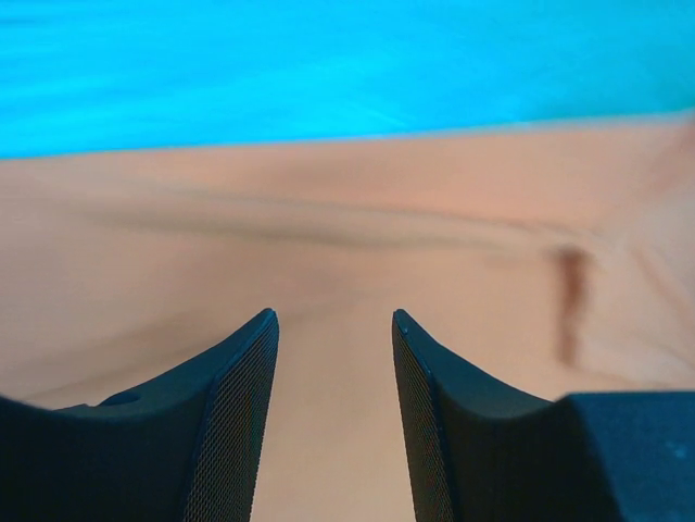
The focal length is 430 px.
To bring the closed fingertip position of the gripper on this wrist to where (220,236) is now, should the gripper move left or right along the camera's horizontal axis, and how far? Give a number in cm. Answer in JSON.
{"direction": "left", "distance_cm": 5.6}

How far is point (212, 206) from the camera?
0.20 metres

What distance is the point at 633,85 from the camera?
0.30 m

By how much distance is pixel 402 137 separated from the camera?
0.23m

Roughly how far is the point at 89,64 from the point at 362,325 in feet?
0.57

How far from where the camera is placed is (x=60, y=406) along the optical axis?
18.1 centimetres

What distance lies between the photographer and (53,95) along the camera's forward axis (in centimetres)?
17.5

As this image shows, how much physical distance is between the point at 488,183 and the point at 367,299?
10.3cm

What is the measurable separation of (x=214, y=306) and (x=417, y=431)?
0.13 m

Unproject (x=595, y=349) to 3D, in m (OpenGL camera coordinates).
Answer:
(0.172, -0.058, -0.295)

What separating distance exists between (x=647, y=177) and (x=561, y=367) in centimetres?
15.1

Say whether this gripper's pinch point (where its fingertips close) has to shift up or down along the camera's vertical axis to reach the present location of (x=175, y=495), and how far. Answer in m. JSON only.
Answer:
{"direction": "down", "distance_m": 0.019}

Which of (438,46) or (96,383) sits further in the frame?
(438,46)

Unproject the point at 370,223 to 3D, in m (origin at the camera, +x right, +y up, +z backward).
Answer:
(0.011, 0.023, -0.228)

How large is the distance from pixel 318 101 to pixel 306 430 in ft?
0.56

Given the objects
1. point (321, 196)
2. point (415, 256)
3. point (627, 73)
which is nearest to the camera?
point (321, 196)

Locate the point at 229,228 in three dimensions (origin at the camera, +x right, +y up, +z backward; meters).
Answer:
(-0.058, 0.018, -0.202)

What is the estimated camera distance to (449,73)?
0.24m

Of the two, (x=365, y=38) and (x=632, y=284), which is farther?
(x=632, y=284)

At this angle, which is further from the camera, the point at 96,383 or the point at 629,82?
the point at 629,82

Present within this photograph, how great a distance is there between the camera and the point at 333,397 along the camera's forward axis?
22.7cm

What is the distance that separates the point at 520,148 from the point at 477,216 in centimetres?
5.4

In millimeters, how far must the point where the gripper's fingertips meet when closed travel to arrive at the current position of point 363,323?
83

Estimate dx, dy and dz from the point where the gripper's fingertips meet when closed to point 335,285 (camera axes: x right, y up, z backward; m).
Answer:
(-0.002, 0.007, -0.073)

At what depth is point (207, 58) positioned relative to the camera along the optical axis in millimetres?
196

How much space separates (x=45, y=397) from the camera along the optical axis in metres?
0.18

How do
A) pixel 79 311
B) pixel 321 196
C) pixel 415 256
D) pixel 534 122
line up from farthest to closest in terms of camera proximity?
pixel 534 122
pixel 415 256
pixel 321 196
pixel 79 311
